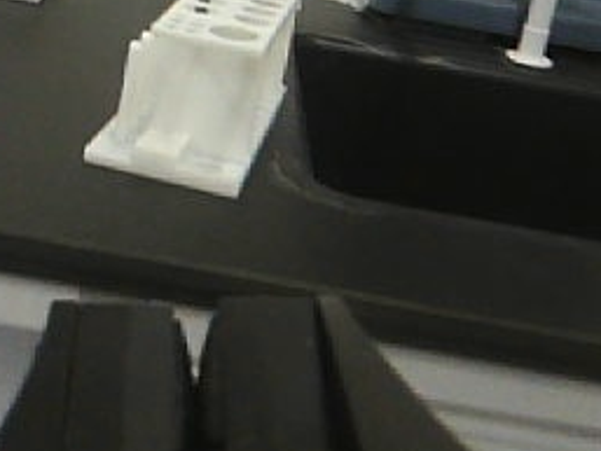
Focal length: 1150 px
Query: What's the range from the camera to the point at (314,213), in millimeters?
Result: 694
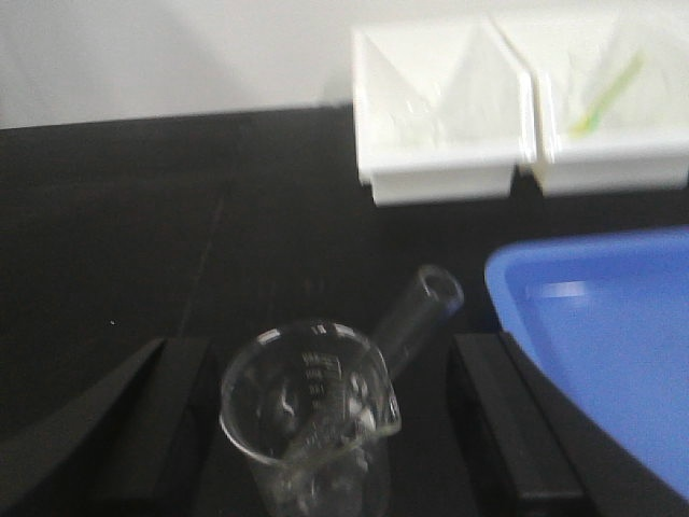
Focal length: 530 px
Query: What's the range from the camera to the point at (24,80), in millimeters?
Result: 717
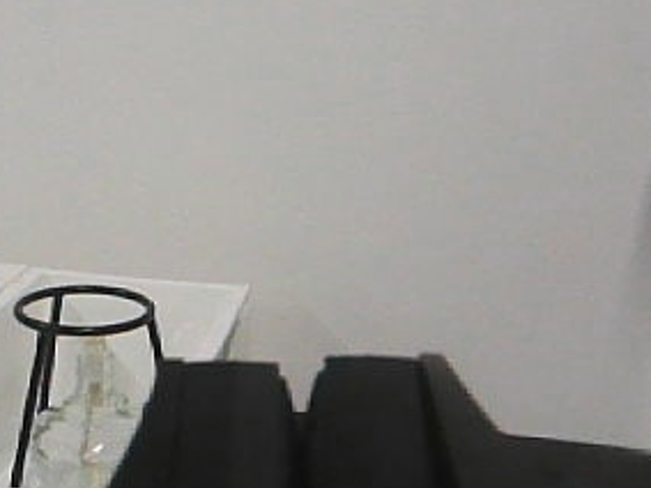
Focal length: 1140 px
Query: What's the range from the camera to the point at (495,314), in millimeters?
Result: 817
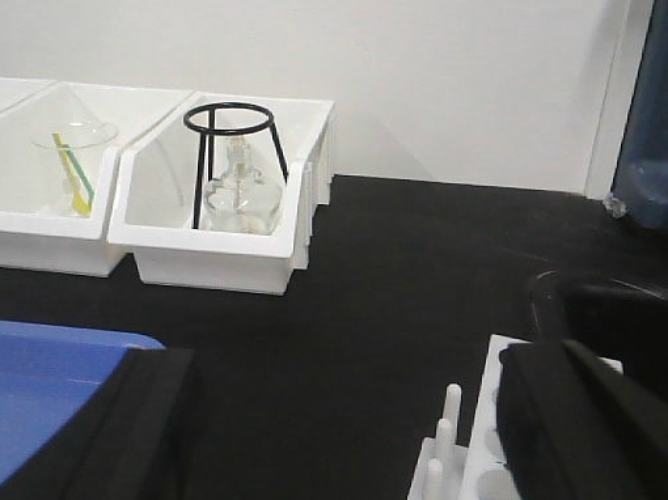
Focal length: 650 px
Query: What's the range from the camera to the point at (381,316), in millimeters?
Result: 533
